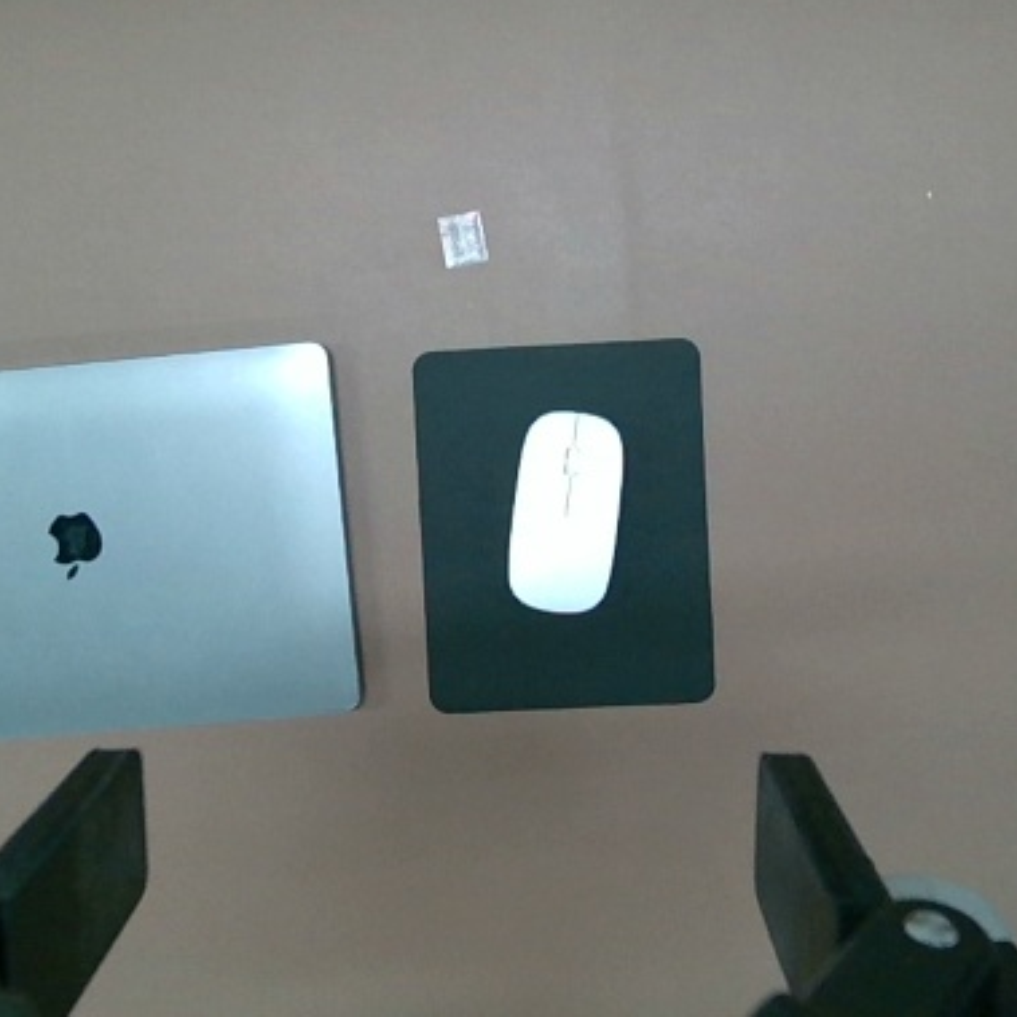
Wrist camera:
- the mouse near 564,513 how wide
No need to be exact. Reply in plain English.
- Width-wise, the mouse near 564,513 comes in at 6 cm.
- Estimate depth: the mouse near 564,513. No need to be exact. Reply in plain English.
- Relative to the camera, the mouse near 564,513 sits at a depth of 57 cm.
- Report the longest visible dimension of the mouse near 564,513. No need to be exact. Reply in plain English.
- The true length of the mouse near 564,513, not its pixel size, is 11 cm.
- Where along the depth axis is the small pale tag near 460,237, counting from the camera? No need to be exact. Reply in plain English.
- The small pale tag near 460,237 lies at roughly 59 cm from the camera.
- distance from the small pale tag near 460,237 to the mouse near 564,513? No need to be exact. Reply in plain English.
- As the crow flies, the small pale tag near 460,237 to the mouse near 564,513 is 17 cm.
